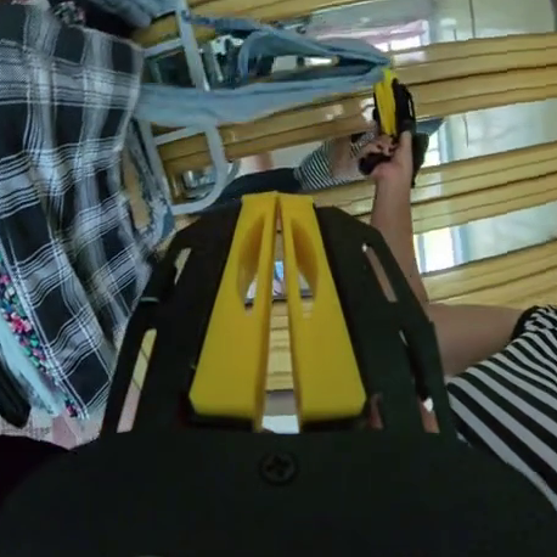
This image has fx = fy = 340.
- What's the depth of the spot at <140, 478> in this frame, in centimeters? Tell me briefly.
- Around 5.2 cm.
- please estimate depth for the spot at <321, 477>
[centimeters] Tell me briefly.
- 5.3 cm from the camera.
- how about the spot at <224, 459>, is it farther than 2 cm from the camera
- Yes
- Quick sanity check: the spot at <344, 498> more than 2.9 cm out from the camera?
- Yes
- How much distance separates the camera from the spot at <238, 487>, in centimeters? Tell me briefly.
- Approximately 5.2 cm.
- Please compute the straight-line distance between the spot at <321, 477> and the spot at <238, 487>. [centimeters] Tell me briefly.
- 1.3 cm
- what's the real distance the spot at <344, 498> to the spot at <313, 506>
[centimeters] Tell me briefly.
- Close to 0.5 cm.
